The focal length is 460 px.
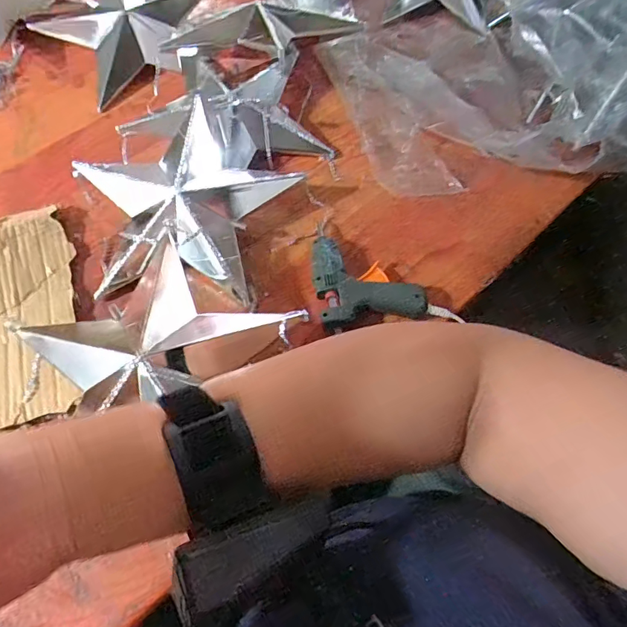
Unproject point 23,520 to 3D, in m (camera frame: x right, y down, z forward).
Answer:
(-0.114, 0.082, 0.180)

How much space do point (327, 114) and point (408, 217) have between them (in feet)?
0.647

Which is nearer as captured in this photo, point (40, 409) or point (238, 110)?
point (40, 409)

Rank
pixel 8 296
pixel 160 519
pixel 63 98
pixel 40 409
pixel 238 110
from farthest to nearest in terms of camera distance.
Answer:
pixel 63 98 → pixel 238 110 → pixel 8 296 → pixel 40 409 → pixel 160 519

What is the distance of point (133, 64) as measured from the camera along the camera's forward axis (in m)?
0.642

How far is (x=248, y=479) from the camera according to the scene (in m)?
0.213

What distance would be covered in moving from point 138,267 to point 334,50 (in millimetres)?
392

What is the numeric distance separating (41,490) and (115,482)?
0.027 metres

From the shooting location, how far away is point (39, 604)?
380 mm

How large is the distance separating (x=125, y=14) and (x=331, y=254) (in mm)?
451

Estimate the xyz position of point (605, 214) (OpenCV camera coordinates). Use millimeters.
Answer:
(402, -136, 630)

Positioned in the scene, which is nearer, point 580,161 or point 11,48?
point 580,161

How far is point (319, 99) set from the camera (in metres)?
0.636

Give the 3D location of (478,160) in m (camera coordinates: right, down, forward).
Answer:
(0.206, -0.191, 0.573)

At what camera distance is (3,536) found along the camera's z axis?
0.177m

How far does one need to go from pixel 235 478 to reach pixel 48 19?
71.8 centimetres

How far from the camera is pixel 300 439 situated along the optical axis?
0.229 meters

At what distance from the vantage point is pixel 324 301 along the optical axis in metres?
0.492

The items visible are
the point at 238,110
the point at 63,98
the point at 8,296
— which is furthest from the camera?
the point at 63,98

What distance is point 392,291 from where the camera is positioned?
489 millimetres

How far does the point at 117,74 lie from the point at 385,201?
0.419 m

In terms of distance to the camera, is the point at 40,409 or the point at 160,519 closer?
the point at 160,519

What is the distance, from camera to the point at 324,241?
514 mm
